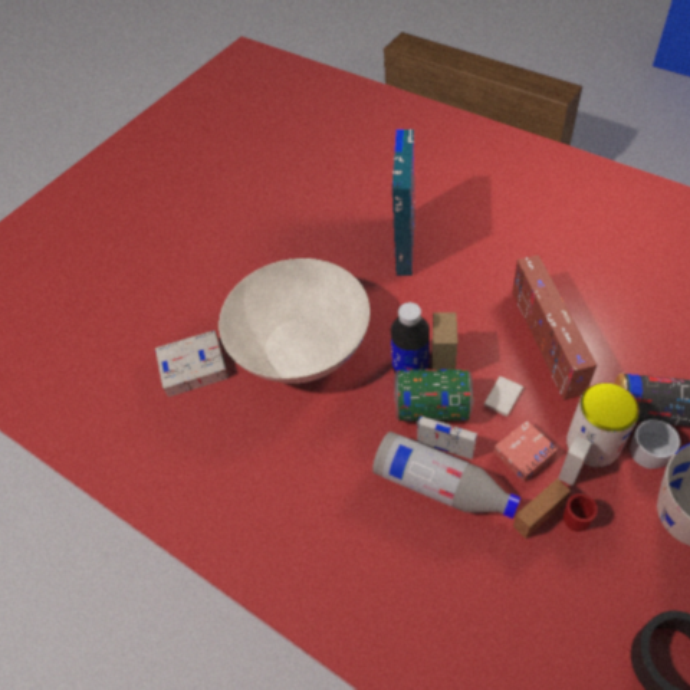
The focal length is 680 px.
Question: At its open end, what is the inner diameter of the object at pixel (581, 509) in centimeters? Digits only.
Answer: 3

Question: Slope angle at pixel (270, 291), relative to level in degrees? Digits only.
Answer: 58

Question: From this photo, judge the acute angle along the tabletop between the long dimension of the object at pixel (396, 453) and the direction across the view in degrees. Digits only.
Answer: 28

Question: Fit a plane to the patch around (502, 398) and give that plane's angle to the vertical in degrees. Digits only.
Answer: 90

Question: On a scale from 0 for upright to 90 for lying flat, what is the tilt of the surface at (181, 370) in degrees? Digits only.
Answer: 90

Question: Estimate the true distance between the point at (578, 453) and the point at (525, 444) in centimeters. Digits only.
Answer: 9

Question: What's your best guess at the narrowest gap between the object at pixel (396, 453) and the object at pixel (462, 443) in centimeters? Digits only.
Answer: 2

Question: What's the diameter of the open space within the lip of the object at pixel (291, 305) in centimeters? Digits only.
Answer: 23

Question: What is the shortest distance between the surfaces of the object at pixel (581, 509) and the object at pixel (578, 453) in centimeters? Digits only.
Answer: 3

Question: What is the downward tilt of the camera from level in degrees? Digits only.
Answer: 54

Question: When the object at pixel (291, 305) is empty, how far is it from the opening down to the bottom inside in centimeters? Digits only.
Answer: 8

